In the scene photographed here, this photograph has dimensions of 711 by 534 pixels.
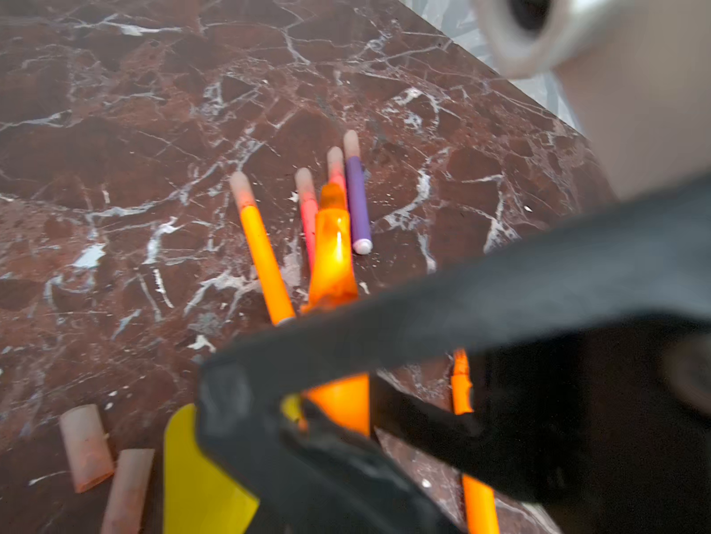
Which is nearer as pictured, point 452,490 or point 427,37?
point 452,490

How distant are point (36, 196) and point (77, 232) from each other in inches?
1.90

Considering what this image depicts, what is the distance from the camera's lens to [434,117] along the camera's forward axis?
0.378m

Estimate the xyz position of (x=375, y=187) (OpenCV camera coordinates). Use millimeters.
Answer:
(18, -73, 295)

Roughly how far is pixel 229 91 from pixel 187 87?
0.140 ft

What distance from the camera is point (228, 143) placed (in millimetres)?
279

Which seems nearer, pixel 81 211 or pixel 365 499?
pixel 365 499

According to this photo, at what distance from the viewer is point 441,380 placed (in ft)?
0.707

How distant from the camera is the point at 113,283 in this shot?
0.634 feet

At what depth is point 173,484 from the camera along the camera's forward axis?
137mm

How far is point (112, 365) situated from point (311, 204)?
169mm

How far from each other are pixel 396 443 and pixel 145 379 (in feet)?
0.516

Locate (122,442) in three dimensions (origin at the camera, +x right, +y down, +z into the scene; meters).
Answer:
(-0.128, 0.090, 0.156)

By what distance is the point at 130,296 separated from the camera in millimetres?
192

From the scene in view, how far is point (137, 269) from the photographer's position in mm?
202

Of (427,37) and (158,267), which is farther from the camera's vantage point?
(427,37)

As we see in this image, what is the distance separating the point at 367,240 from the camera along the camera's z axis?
0.243 metres

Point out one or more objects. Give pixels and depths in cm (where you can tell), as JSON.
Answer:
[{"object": "capped purple pen", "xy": [358, 204], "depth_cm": 26.1}, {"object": "yellow shovel", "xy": [196, 480], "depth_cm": 14.2}, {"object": "uncapped orange pen", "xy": [331, 259]}, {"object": "capped orange pen", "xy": [263, 259], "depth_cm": 21.4}]
